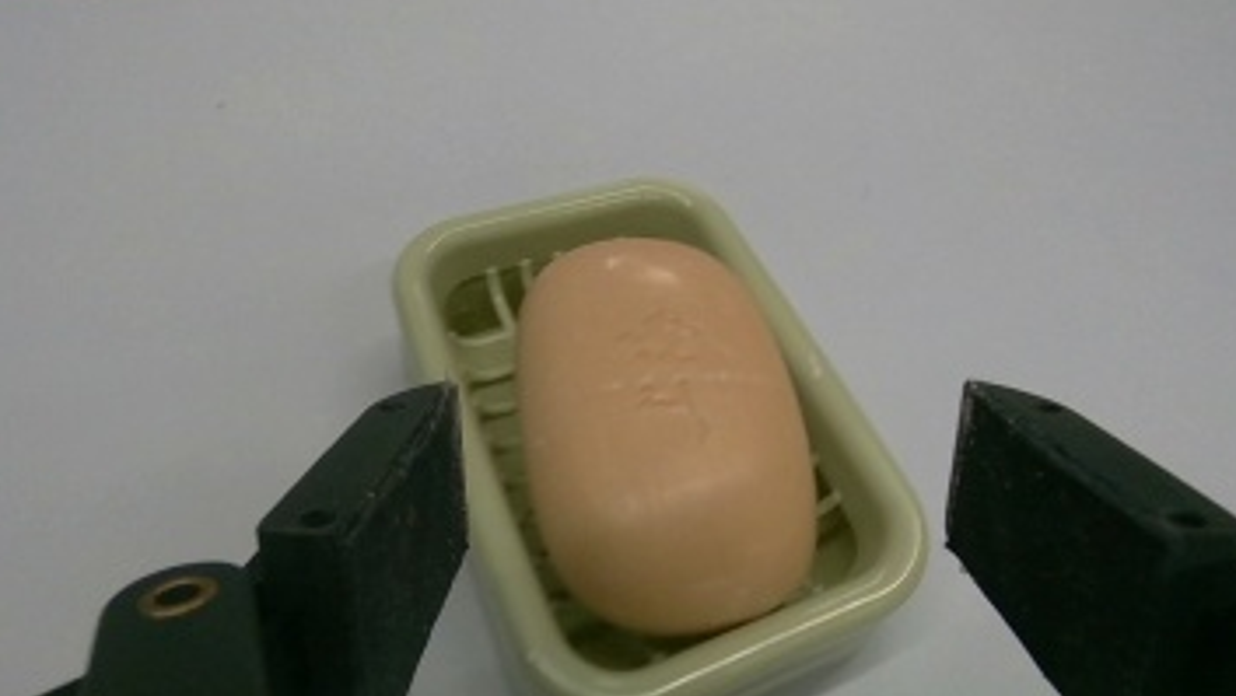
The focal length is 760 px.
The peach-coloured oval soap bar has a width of 6 centimetres.
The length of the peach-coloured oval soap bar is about 8 centimetres.
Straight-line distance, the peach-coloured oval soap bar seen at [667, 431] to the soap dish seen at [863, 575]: 5 centimetres.
